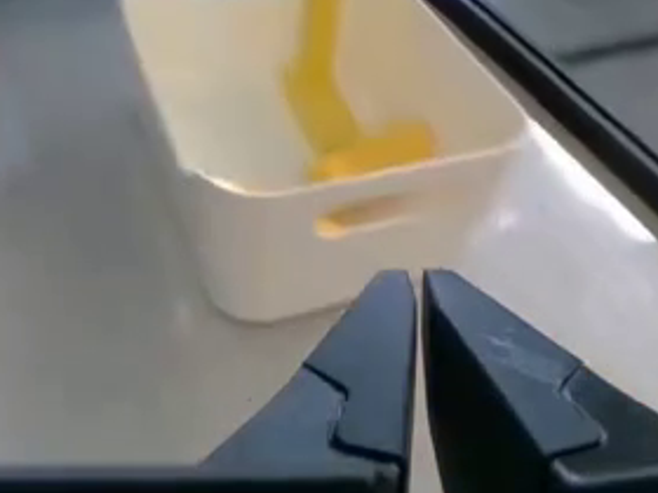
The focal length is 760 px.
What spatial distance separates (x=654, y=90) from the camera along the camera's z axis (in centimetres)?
198.3

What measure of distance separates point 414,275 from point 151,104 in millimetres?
139

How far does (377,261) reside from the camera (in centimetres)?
31.4

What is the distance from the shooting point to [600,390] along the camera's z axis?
0.234ft

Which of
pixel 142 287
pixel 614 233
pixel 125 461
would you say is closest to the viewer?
pixel 125 461

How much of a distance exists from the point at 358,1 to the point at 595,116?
0.492 feet

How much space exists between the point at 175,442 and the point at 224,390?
0.027 metres

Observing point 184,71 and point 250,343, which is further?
point 184,71

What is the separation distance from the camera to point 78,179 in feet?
1.213

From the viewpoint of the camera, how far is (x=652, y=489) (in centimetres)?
4.6

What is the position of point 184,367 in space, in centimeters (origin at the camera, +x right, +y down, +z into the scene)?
(-5.6, 4.7, 30.7)

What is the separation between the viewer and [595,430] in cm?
6.4

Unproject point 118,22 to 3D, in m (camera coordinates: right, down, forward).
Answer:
(-0.130, -0.139, 0.467)

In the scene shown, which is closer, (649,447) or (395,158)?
(649,447)

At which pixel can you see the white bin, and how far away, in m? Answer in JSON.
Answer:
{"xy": [283, 245], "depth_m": 0.283}

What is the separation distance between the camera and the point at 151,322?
0.319 m

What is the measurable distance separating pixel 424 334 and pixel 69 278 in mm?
264

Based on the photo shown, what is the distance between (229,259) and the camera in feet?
0.955
